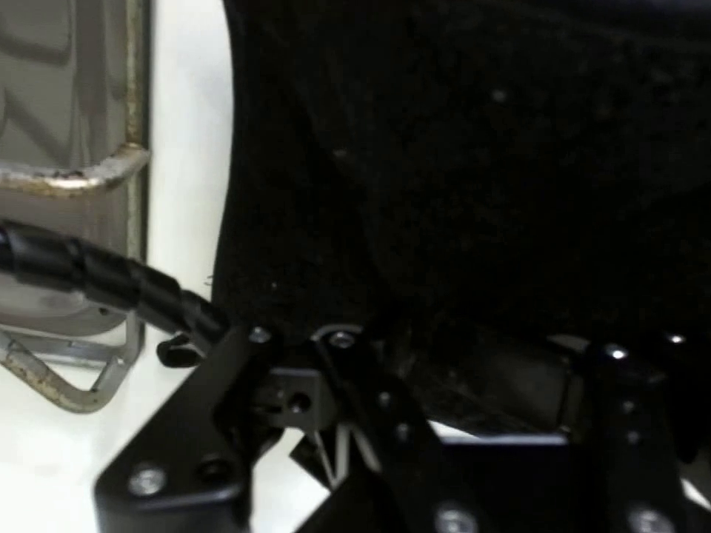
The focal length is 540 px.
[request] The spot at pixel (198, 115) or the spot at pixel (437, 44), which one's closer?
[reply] the spot at pixel (437, 44)
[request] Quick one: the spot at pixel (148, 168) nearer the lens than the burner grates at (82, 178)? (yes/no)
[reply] no
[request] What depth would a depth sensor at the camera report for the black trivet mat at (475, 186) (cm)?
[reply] 15.2 centimetres
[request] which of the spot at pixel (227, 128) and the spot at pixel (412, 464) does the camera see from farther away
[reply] the spot at pixel (227, 128)
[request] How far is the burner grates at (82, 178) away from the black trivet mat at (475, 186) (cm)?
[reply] 11.1 centimetres
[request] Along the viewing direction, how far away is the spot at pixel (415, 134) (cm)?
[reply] 14.9 centimetres
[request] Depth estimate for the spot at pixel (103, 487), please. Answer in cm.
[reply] 8.1 centimetres
